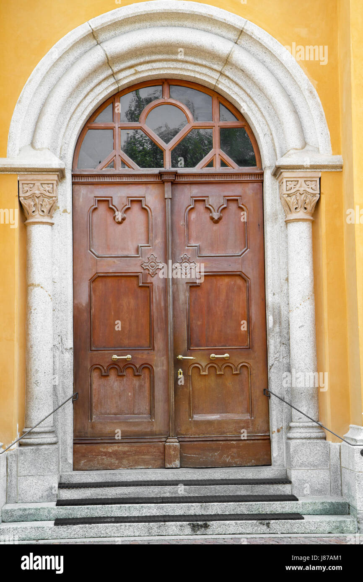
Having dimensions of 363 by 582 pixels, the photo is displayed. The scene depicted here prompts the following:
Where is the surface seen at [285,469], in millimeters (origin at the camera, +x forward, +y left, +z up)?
(5371, -963, -1659)

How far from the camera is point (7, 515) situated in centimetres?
487

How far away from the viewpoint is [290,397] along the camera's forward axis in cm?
543

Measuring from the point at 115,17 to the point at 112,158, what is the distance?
1.28 m

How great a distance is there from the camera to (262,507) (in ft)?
16.3

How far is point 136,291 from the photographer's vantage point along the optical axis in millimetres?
5609

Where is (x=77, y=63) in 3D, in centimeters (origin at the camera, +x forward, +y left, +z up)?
(544, 98, 215)

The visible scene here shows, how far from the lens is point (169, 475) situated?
5.32 m

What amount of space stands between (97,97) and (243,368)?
2.98 metres

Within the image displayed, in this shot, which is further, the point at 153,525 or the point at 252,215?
the point at 252,215

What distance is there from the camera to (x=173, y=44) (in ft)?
18.1

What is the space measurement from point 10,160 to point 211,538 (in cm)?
371

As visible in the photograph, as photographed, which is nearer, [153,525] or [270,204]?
[153,525]

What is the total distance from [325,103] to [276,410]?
9.60ft

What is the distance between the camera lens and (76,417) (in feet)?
18.0

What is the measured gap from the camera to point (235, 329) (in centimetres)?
562

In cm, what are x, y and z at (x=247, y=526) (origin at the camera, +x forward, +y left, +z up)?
(478, -54, -195)

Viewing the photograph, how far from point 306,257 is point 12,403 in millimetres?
2968

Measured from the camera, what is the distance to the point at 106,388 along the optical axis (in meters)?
5.53

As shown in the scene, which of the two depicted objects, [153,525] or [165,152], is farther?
[165,152]

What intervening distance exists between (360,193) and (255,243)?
43.5 inches
